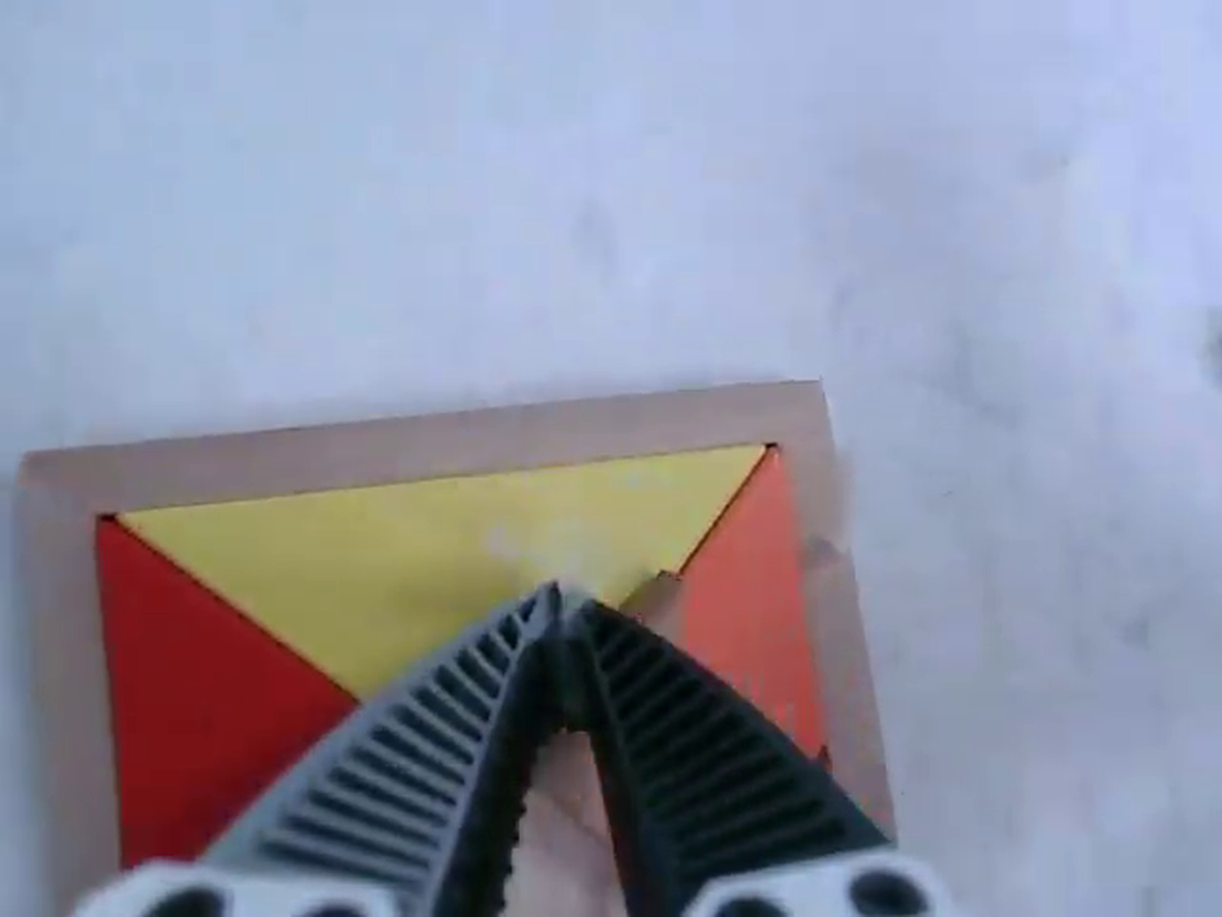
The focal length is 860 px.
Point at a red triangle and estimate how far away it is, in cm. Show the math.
Position in the image: (218, 707)
Opposite edges: (112, 693), (323, 676)
Size in the image = sqrt((323 - 112)^2 + (693 - 676)^2) = 212 px
Actual size ≈ 2.8 cm
Depth = focal length * actual size / size in the image = 860 * 2.8 / 212 = 11.4 cm
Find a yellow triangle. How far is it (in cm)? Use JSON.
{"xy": [363, 577], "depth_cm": 12.4}
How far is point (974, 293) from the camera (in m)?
0.160
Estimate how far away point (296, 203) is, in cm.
13.9
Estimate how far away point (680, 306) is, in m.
0.149
